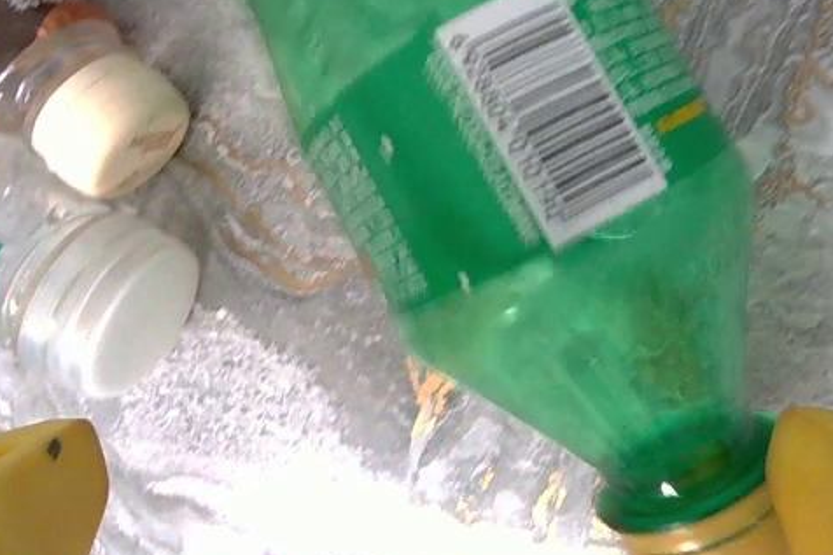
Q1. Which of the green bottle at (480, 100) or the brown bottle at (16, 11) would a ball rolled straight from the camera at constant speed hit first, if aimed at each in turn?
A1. The green bottle

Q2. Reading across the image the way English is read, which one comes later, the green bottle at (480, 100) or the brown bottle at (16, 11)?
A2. The green bottle

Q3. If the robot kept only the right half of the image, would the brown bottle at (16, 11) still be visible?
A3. No

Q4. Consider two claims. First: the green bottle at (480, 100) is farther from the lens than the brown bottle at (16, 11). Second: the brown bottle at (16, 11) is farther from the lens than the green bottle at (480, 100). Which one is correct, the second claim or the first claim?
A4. The second claim

